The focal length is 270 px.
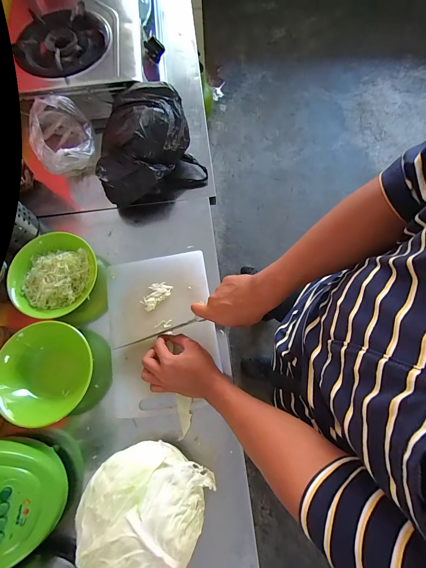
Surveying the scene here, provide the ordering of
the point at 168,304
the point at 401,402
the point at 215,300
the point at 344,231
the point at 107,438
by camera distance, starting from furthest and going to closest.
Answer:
1. the point at 107,438
2. the point at 168,304
3. the point at 215,300
4. the point at 344,231
5. the point at 401,402

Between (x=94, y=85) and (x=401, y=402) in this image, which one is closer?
(x=401, y=402)

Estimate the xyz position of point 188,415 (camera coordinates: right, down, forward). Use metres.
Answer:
(-0.045, 0.240, 0.499)

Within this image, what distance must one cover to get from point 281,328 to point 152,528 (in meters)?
0.36

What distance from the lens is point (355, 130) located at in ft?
5.24

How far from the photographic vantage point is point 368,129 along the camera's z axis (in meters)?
1.60

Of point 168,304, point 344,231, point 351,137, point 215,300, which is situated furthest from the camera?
point 351,137

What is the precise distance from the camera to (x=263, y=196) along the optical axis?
1484mm

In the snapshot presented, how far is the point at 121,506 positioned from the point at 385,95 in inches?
88.11

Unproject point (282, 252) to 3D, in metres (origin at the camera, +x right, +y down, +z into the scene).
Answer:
(0.358, -0.165, 1.422)

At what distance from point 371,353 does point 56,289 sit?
0.53 m

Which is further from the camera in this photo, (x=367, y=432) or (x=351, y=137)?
(x=351, y=137)

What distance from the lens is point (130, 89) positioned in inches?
23.33

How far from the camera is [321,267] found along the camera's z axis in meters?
0.38

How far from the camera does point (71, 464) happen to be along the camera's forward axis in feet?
1.68

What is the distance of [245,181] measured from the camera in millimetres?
1524

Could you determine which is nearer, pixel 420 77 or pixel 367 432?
pixel 367 432

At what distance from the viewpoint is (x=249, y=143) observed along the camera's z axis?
158.6 centimetres

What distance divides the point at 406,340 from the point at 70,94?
775 millimetres

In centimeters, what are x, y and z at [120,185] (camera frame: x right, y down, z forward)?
(-18.8, -20.0, 55.8)

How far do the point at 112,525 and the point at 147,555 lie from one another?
0.06 metres

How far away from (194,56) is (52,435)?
3.236 feet

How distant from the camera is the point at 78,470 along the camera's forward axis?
1.712 ft
